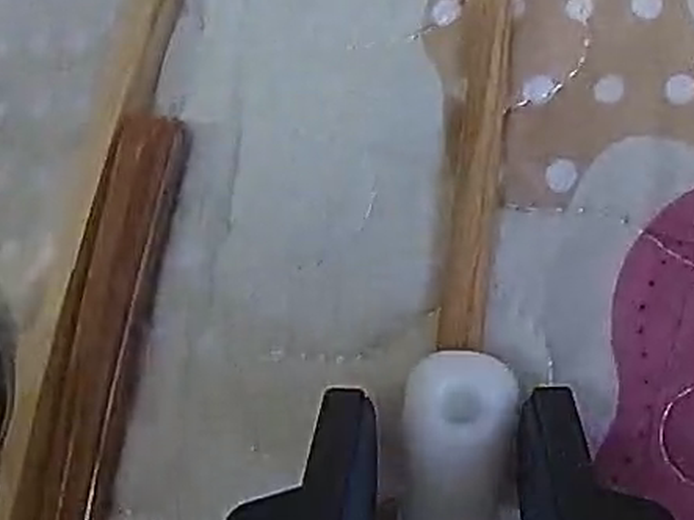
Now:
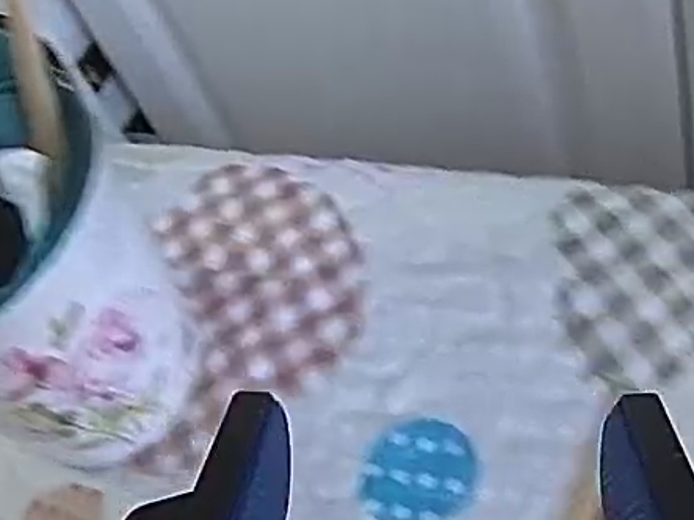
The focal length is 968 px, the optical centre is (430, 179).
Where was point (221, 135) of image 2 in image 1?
out of view
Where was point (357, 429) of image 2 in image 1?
out of view
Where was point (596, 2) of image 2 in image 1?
out of view
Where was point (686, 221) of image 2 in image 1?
out of view
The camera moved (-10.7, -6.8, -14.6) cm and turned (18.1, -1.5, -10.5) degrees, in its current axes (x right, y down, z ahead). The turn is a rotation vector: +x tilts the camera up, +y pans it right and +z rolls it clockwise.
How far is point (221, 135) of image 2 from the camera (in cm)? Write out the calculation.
In image 1: out of view, so can't triangulate
Estimated depth ~ 77.4 cm
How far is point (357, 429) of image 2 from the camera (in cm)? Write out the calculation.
In image 1: out of view, so can't triangulate
Estimated depth ~ 34.1 cm
